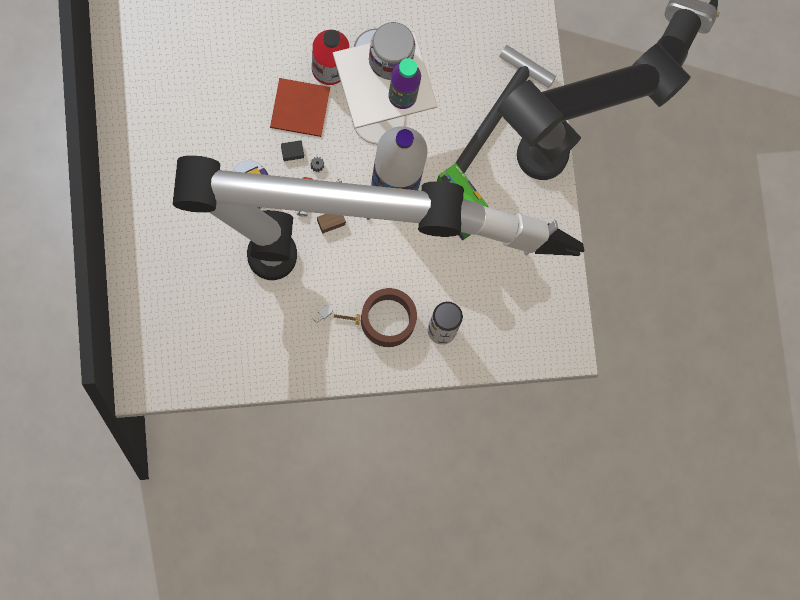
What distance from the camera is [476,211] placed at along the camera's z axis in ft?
10.372

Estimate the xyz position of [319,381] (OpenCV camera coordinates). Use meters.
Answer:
(-0.145, 0.147, 3.498)

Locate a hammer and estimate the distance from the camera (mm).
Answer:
[492,117], 3595 mm

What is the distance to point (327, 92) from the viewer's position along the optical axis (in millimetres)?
3604

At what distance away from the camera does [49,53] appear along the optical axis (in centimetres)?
450.7

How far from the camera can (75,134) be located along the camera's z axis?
10.342ft

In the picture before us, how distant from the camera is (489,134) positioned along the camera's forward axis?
3.596 metres

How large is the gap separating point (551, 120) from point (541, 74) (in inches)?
22.43

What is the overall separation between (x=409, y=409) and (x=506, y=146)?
953mm

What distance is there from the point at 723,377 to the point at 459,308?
4.017 ft

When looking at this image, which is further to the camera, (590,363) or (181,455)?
(181,455)

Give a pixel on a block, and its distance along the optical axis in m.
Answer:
(330, 222), 3.533 m

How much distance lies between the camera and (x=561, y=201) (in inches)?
141.55

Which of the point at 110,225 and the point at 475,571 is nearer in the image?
the point at 110,225

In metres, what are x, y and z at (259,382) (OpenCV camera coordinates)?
(-0.253, 0.148, 3.491)

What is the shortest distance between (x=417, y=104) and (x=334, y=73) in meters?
0.244

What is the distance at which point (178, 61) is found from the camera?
142.06 inches

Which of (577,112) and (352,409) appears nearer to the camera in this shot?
(577,112)

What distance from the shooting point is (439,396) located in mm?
4392
